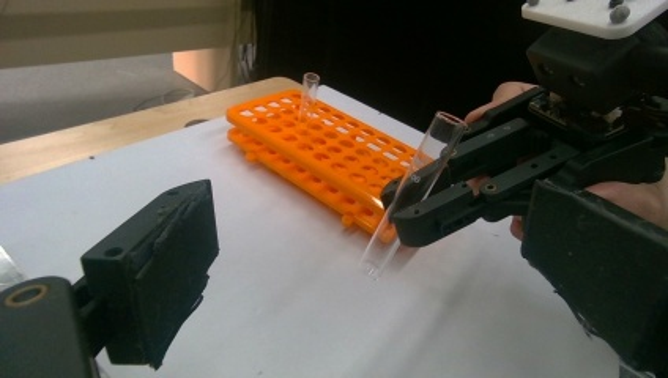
> Need to know how much deeper the orange rack at (x=323, y=148) is than the spot at pixel (x=202, y=325). Measure in inches.
Approx. 4.8 inches.
> Need to know how much deeper the spot at pixel (x=284, y=233) is than the spot at pixel (x=577, y=27). Measure in inches.
Approx. 7.3 inches.
> Need to know how much deeper the spot at pixel (x=278, y=63) is than the spot at pixel (x=515, y=303). Measure in inches.
Approx. 44.3 inches.
> Compare the spot at pixel (x=79, y=40) with the spot at pixel (x=427, y=290): which one is closer to the camera?
The spot at pixel (x=427, y=290).
> Can you measure the spot at pixel (x=515, y=303) to the orange rack at (x=323, y=148) (inches)?
Approx. 9.2 inches.
> Give the 3D distance separating the spot at pixel (x=427, y=290) and the spot at pixel (x=278, y=63). Measure in inches.
Approx. 52.2 inches.
